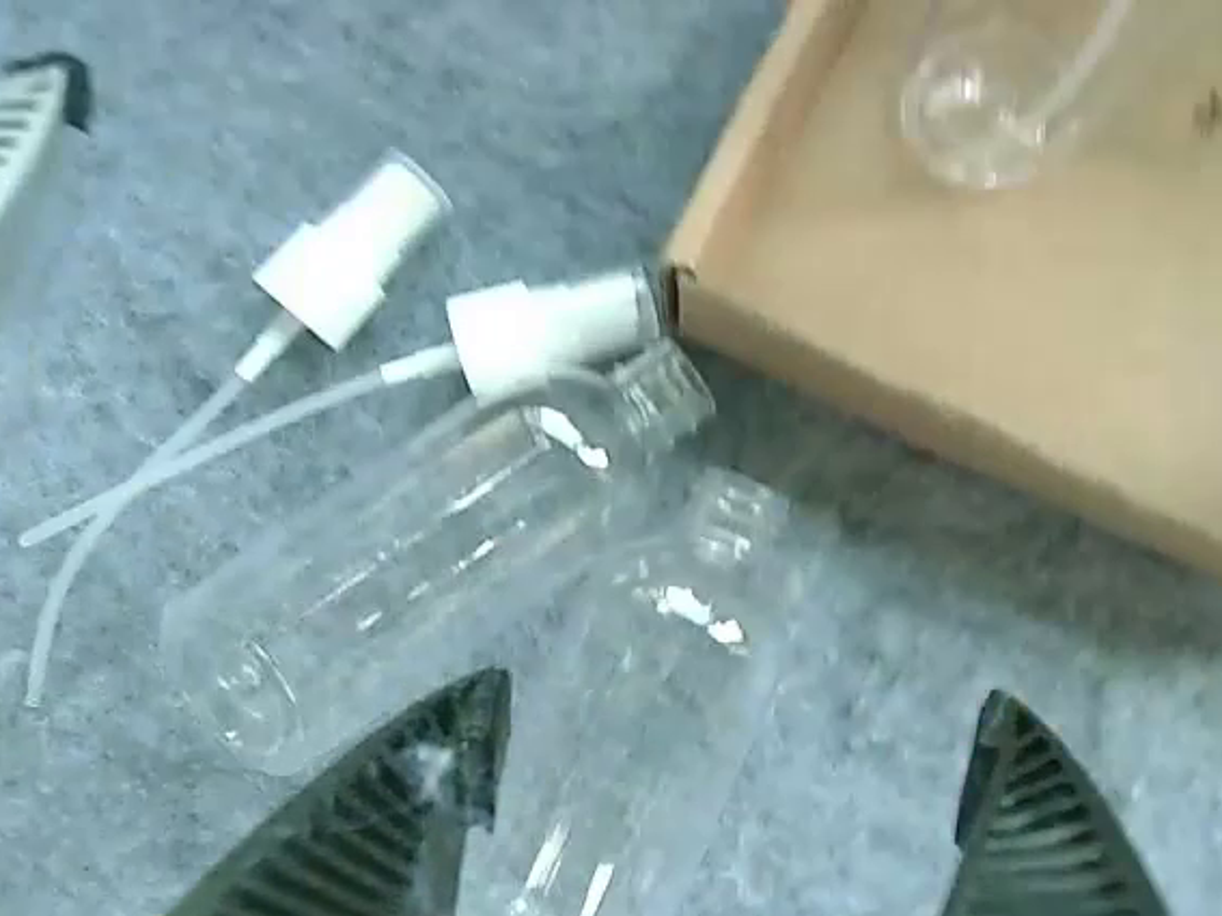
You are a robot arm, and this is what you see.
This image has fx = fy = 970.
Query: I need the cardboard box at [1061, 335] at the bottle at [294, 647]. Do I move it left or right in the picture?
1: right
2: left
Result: 2
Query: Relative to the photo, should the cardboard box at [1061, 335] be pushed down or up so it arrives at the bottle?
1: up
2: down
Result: 2
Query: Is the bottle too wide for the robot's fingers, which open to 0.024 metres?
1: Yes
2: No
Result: 1
